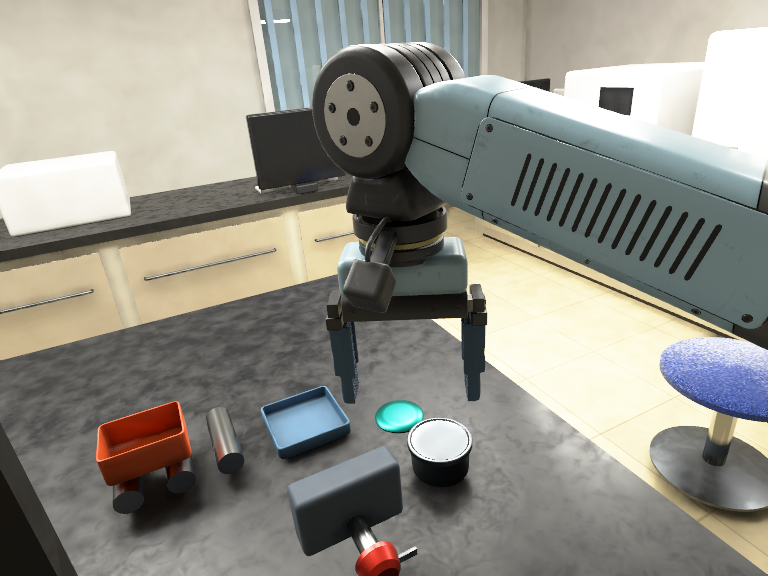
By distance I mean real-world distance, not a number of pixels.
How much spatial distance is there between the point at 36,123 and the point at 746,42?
420.4cm

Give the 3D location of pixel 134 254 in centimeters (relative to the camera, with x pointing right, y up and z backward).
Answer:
(-127.3, 17.1, -252.0)

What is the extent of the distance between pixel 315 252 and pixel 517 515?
7.771 ft

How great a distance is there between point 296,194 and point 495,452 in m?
2.224

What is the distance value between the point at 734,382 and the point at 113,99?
13.135 feet

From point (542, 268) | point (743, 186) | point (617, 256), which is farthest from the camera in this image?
point (542, 268)

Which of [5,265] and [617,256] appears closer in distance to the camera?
[617,256]

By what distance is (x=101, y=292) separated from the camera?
8.243 ft

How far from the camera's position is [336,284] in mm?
1576

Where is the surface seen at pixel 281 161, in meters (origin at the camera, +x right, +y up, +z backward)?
(-0.566, 0.699, -2.727)

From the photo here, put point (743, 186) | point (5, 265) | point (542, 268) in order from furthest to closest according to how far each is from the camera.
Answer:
point (542, 268), point (5, 265), point (743, 186)

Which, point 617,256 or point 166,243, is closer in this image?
point 617,256

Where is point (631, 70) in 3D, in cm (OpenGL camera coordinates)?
(139.6, 122.6, -278.3)

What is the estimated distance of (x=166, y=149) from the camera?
381.7 centimetres

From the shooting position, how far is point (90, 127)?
3.551 metres

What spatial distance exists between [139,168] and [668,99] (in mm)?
3598

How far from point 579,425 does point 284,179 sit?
1.949 metres

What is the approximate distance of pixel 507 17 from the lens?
4721 mm

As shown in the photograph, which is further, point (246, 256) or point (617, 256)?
point (246, 256)

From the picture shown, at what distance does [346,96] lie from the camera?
0.302m

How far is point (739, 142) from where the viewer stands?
236.2cm

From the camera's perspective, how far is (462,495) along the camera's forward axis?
787 millimetres

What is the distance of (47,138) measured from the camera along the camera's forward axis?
3.462m
